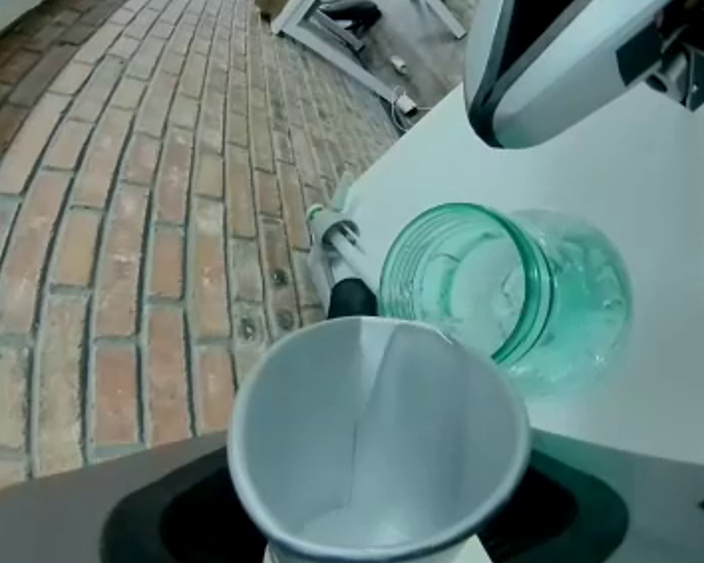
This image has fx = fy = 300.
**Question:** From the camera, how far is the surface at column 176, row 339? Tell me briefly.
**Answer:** Looks like 340mm.

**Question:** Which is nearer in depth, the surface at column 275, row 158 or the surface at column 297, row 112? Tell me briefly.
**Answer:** The surface at column 275, row 158 is nearer the lens.

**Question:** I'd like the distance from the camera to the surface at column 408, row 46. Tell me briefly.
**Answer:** 1504mm.

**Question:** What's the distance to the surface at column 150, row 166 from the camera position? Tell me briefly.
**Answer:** 422mm or so.

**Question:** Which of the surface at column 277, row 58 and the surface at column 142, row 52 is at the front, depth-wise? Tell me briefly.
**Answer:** The surface at column 142, row 52 is closest.

